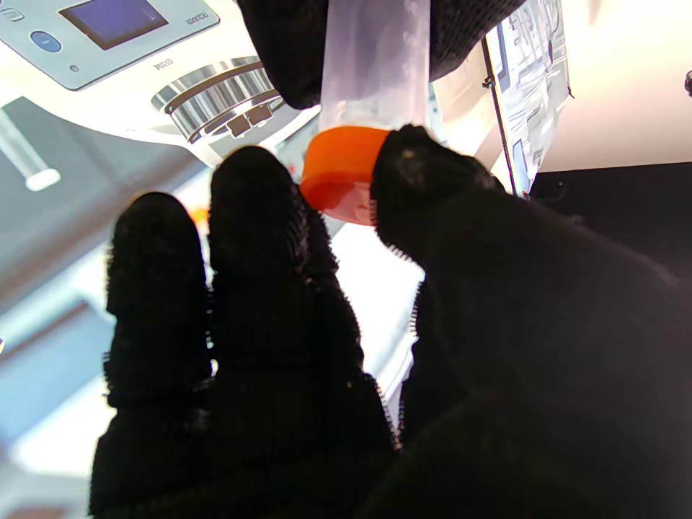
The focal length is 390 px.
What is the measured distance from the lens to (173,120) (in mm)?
619

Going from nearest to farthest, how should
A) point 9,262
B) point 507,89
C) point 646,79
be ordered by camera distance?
point 9,262, point 507,89, point 646,79

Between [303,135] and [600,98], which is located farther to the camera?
[600,98]

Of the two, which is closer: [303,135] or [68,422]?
[68,422]

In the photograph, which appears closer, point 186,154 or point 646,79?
point 186,154

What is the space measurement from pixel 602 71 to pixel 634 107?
40.7 centimetres

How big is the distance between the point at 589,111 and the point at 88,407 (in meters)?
4.098

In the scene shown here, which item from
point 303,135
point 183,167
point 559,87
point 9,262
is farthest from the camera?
point 559,87

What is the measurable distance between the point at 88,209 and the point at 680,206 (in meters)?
4.226

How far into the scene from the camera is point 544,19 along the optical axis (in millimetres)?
2258

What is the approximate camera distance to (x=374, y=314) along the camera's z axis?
1008mm

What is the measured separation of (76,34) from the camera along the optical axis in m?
0.524

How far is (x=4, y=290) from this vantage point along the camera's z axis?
1.498 feet

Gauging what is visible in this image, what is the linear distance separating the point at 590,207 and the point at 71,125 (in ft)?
13.424

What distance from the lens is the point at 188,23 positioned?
65.4 centimetres

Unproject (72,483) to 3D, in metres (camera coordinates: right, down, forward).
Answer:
(-0.350, 0.287, 0.496)

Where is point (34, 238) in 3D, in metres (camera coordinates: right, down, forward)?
(-0.383, -0.025, 0.478)

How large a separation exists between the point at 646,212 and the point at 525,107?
90.89 inches

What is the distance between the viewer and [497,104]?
1626 mm

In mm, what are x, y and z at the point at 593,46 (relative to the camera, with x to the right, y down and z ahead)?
(1974, -1698, 3124)

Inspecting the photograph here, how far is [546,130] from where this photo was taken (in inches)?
88.71

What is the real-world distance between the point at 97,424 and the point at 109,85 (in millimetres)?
467

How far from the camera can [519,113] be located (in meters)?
1.822
